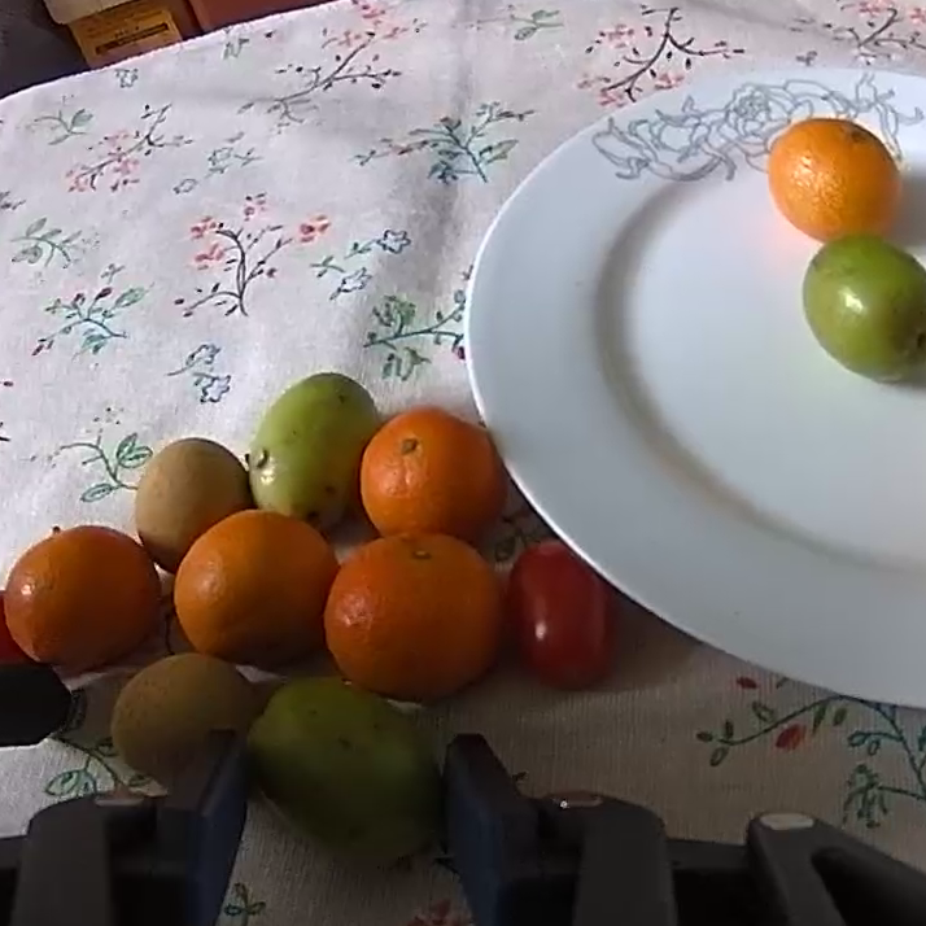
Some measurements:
Question: To set a sponge in the opposite half of the image from the part of the plate at pixel (780, 503), should the robot put it in the right or left half?
Answer: left

Question: Suppose the red tomato at pixel (557, 597) is rotated so it points at the green fruit at pixel (340, 760). Does it then point left or right in the camera's view?
Answer: left

Question: If you sort the green fruit at pixel (340, 760) and the red tomato at pixel (557, 597) by negative x ascending, which is at index 0, the red tomato at pixel (557, 597) or the green fruit at pixel (340, 760)?
Answer: the red tomato

